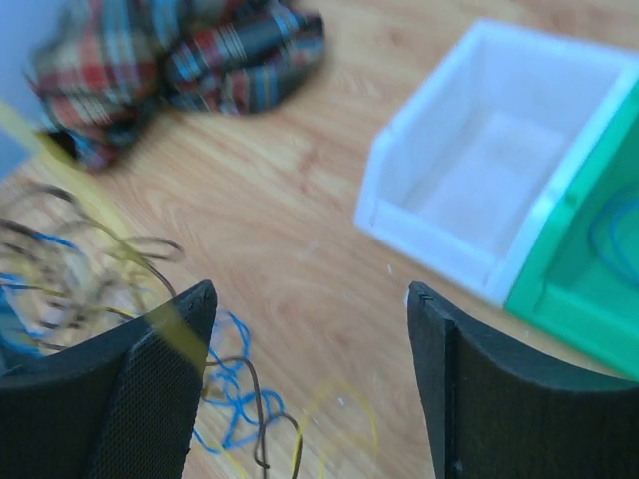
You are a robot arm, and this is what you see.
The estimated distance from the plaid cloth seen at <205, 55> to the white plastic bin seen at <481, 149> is 29.1 cm.
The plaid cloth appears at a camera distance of 44.0 cm.
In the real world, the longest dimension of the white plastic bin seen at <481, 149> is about 19.0 cm.
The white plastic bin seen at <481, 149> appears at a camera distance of 36.4 cm.
